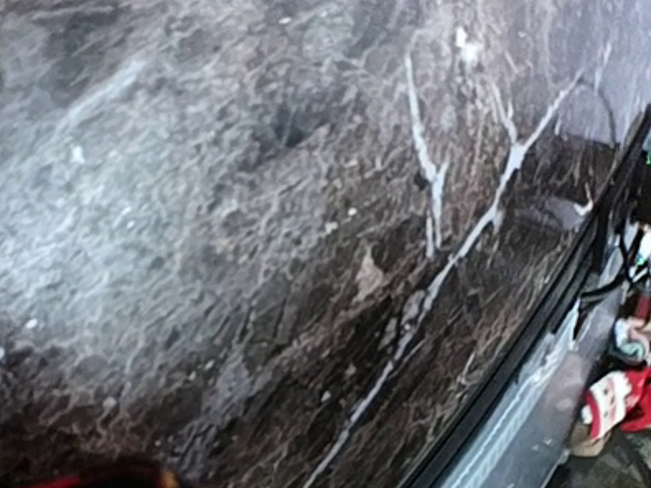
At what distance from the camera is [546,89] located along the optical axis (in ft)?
0.778

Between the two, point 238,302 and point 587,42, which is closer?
point 238,302

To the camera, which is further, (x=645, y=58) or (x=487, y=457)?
(x=645, y=58)

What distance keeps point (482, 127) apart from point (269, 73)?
0.349 ft

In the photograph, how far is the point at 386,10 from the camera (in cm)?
13.3

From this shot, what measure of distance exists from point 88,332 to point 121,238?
18 mm

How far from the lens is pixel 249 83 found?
106 mm

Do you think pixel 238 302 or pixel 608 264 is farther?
pixel 608 264

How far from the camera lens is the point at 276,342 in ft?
0.445

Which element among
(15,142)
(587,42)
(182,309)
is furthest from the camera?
(587,42)

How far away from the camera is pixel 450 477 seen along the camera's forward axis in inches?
11.74

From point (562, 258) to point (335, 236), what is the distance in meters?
0.252

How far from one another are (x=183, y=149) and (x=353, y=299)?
0.075 metres

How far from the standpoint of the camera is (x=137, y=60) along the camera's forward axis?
3.37 inches

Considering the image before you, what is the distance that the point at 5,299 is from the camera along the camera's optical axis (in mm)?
78

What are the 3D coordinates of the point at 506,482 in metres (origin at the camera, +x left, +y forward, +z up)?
(-0.159, 0.435, -0.195)

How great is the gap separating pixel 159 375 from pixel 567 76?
0.799 feet

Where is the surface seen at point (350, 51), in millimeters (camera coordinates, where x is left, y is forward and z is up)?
(-7, 127, 44)

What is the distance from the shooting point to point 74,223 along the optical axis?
85 mm

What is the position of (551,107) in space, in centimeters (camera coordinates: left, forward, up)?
(-10.8, 25.0, 6.4)

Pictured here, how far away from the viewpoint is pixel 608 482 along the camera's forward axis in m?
1.455

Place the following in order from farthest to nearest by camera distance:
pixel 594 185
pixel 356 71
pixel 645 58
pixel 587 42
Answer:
pixel 645 58, pixel 594 185, pixel 587 42, pixel 356 71
